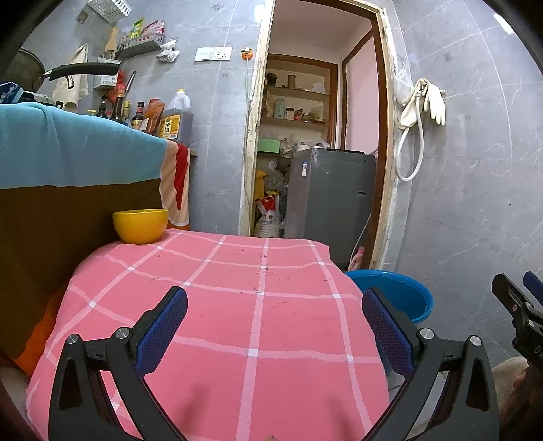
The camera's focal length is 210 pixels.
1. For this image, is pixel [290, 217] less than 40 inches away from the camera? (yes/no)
no
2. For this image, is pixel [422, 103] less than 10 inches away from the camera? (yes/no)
no
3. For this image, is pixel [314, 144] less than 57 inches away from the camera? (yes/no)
no
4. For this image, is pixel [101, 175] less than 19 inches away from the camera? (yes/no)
yes
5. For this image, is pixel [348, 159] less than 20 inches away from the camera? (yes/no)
no
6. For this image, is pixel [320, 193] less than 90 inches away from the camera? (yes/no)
yes
